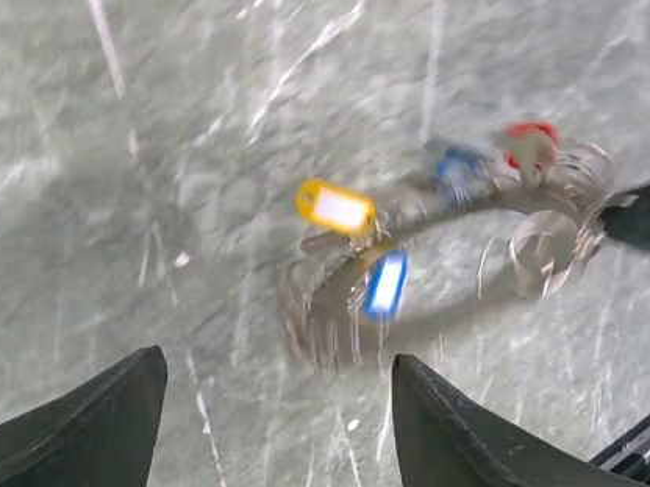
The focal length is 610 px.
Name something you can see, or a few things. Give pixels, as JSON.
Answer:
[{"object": "dangling keys", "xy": [388, 284]}]

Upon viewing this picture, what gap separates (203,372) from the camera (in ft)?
0.961

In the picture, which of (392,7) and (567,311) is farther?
(567,311)

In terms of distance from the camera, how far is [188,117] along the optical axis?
284 mm

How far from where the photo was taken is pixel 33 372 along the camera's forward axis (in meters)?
0.248

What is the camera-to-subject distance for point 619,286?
502 mm

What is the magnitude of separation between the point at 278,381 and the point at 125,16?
0.188 meters

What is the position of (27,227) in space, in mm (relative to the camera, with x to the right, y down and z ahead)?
(-122, -7, 245)

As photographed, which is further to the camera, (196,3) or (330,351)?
(330,351)

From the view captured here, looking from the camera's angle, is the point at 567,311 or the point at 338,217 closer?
the point at 338,217

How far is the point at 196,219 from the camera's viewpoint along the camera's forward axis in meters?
0.288

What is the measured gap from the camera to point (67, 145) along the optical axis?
254 millimetres

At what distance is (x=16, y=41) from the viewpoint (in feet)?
0.792

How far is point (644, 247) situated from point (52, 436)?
0.638ft

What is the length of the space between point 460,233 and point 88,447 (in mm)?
323

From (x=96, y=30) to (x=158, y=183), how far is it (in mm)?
68

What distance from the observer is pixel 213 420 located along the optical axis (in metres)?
0.297

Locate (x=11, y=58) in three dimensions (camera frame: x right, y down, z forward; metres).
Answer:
(-0.124, -0.073, 0.241)
